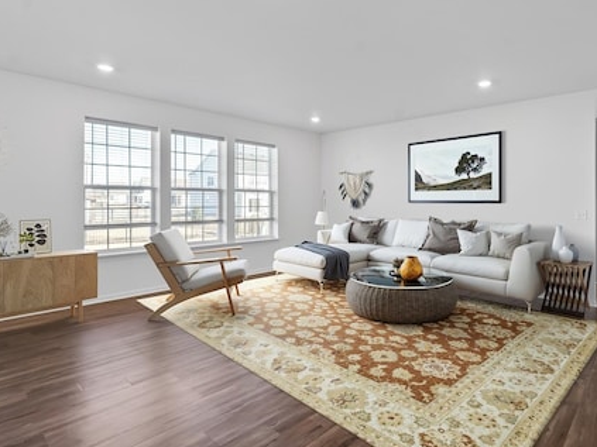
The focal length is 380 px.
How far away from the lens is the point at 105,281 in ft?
17.0

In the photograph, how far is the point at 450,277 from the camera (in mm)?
3978

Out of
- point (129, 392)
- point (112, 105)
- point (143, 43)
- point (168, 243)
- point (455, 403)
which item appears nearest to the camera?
point (455, 403)

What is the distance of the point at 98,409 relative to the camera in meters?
2.51

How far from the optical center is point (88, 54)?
152 inches

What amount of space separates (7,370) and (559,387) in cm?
391

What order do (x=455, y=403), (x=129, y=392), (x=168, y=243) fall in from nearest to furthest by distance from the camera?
(x=455, y=403) → (x=129, y=392) → (x=168, y=243)

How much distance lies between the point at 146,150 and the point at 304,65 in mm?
2824

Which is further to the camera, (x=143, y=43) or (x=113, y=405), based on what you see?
(x=143, y=43)

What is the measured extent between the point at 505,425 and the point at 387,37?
2914 mm

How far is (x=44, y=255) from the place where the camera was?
168 inches

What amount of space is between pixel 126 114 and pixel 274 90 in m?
2.00

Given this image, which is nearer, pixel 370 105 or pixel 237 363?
pixel 237 363

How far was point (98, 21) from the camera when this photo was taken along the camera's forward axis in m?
3.12

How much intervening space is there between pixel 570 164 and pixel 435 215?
204 cm

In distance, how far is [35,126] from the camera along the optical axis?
15.3 ft

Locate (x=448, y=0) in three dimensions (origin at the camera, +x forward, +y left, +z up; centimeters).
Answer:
(237, -103, 153)

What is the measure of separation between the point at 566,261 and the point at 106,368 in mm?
4528

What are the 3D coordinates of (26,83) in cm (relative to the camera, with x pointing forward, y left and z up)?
(458, 291, 155)

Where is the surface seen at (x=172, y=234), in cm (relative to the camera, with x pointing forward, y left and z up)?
(456, 137, -11)

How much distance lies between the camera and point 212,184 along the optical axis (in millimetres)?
6224

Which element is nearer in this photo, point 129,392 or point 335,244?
point 129,392

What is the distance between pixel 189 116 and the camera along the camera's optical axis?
581 cm
